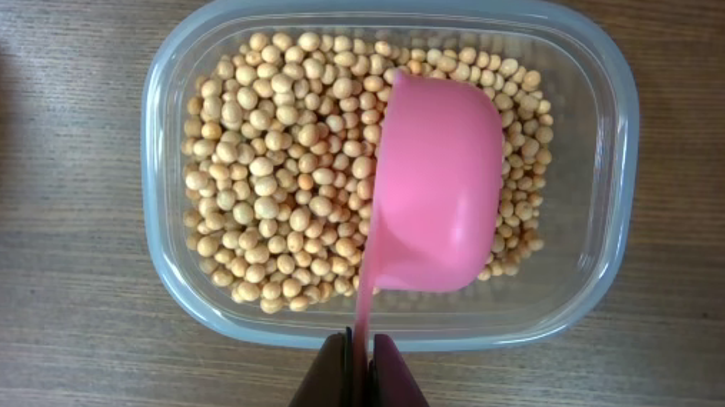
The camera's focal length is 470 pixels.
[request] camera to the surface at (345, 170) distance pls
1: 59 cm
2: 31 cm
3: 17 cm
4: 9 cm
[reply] 3: 17 cm
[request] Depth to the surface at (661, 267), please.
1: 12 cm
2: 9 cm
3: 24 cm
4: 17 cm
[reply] 3: 24 cm
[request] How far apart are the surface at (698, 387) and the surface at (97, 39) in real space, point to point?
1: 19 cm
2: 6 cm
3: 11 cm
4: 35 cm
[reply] 4: 35 cm
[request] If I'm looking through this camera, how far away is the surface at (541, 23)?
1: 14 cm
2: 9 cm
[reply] 1: 14 cm
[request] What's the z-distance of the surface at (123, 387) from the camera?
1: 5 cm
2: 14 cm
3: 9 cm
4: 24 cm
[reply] 4: 24 cm
